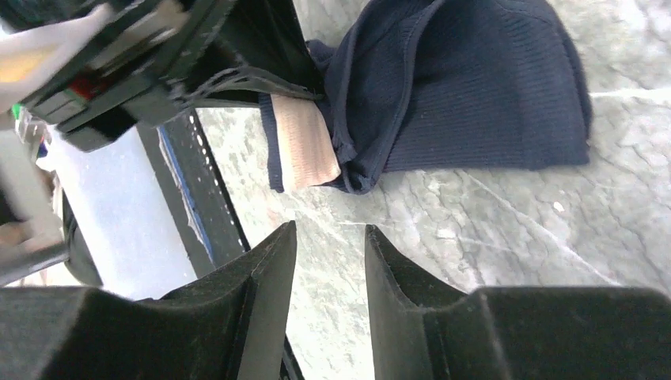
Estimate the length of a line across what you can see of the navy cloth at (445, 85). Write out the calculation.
Physical size ~ 12.4 cm
Edges: (317, 103), (582, 68)
Apparent size = sqrt((582 - 317)**2 + (103 - 68)**2) = 267 px
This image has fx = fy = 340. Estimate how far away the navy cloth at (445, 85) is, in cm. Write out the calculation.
Depth = focal length * physical size / apparent size = 340 * 12.4 / 267 = 15.8 cm
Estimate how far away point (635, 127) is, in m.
0.13
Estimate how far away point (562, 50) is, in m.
0.12
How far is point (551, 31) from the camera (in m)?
0.12
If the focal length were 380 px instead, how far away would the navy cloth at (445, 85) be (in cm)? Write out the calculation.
Depth = focal length * physical size / apparent size = 380 * 12.4 / 267 = 17.6 cm
